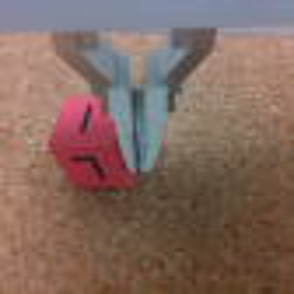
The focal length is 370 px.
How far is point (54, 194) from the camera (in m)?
0.200
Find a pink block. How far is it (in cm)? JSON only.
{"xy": [85, 141], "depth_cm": 16.5}
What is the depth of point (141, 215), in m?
0.190
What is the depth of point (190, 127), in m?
0.225
